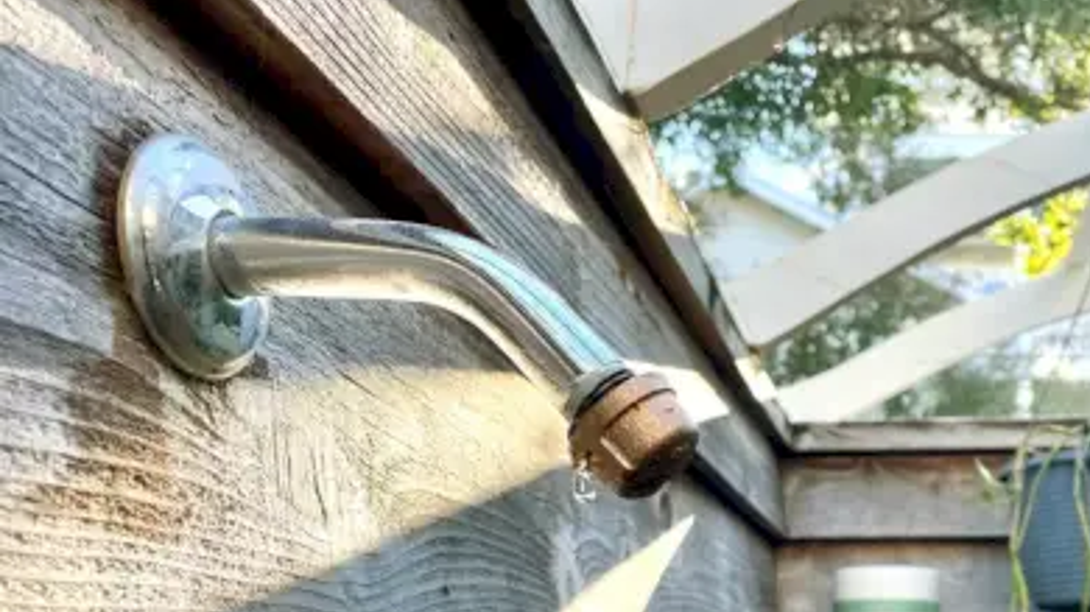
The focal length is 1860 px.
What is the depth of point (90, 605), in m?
0.526
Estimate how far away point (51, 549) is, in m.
0.519
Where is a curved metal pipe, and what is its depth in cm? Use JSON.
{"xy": [375, 258], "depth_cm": 54.4}
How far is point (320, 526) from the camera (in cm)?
60.7
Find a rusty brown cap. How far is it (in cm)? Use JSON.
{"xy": [633, 434], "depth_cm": 51.7}
